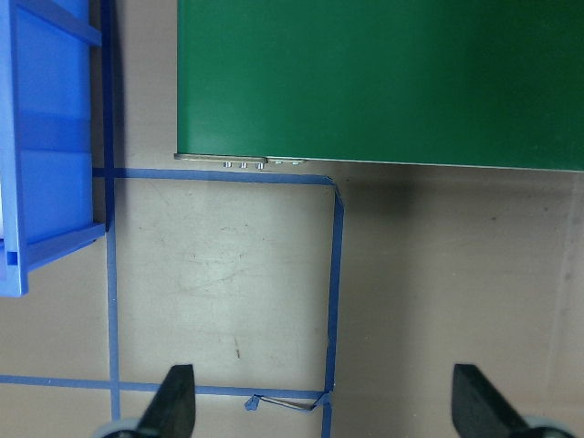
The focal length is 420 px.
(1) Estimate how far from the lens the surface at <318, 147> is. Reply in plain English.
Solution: From the look of it, the surface at <318, 147> is 36.0 cm from the camera.
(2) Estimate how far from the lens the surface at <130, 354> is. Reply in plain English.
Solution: From the look of it, the surface at <130, 354> is 47.0 cm from the camera.
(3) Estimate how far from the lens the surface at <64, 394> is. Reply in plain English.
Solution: From the look of it, the surface at <64, 394> is 47.9 cm from the camera.
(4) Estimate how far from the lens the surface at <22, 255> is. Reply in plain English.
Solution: From the look of it, the surface at <22, 255> is 31.4 cm from the camera.
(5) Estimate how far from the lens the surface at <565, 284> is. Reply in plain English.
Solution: From the look of it, the surface at <565, 284> is 44.8 cm from the camera.
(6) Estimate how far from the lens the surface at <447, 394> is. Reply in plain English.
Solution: From the look of it, the surface at <447, 394> is 47.0 cm from the camera.
